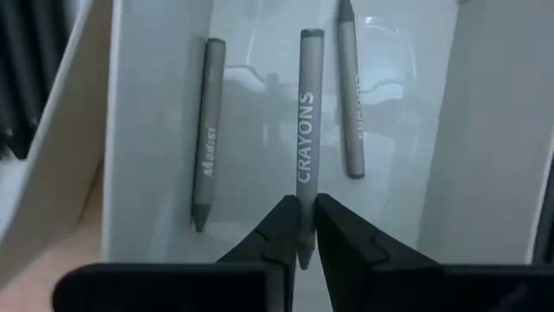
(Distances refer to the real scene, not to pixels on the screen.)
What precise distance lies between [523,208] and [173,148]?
5.35 inches

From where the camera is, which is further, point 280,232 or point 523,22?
point 523,22

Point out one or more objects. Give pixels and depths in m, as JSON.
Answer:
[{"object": "bin", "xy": [407, 103], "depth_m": 0.149}, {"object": "grey crayon", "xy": [305, 138], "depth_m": 0.093}]

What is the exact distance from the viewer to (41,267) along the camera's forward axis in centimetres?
13.2

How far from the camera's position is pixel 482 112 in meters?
0.130

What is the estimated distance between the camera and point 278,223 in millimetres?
78

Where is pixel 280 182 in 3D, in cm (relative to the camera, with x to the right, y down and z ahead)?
(0.1, 1.2, 14.3)

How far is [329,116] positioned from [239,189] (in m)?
0.058

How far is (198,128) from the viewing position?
13.1cm

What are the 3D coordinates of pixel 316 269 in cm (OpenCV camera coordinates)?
(2.1, 6.0, 15.1)

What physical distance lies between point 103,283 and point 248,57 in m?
0.117

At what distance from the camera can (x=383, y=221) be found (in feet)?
0.506

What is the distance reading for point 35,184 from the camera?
0.262 feet

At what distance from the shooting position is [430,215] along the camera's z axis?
152mm

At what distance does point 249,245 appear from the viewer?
0.066m

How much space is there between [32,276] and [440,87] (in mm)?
225

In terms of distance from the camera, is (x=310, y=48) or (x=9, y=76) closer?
(x=310, y=48)

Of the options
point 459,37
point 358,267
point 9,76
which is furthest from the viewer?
point 459,37
